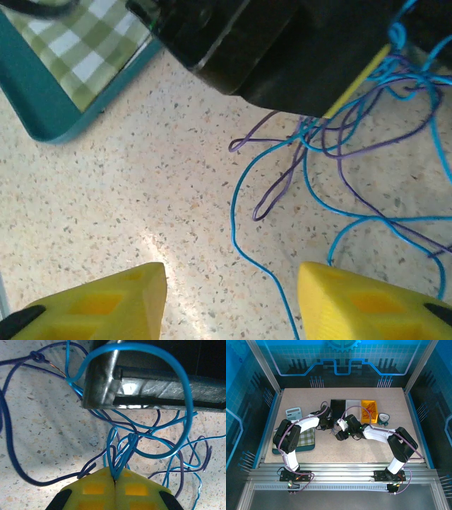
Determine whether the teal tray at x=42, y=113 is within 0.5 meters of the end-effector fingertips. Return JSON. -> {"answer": true}
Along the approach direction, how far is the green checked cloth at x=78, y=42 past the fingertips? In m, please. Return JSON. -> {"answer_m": 0.199}
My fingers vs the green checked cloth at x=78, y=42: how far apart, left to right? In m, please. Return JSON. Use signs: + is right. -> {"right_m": -0.134}
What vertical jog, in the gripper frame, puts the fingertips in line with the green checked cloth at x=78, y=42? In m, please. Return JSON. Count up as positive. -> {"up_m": 0.068}
